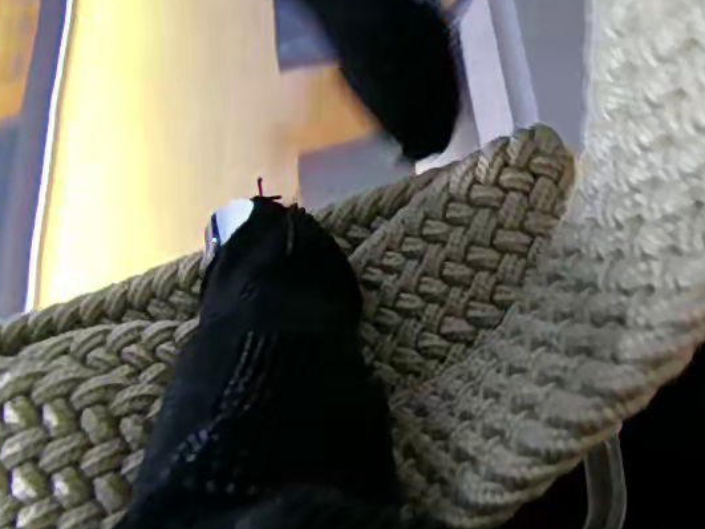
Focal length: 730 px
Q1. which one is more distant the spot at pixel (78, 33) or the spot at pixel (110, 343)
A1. the spot at pixel (78, 33)

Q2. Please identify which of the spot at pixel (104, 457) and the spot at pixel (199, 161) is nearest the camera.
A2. the spot at pixel (104, 457)

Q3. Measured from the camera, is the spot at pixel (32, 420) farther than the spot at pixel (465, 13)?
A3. no

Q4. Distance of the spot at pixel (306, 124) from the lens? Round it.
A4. 56 cm

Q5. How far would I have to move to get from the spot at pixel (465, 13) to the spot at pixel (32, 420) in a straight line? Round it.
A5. 49 cm

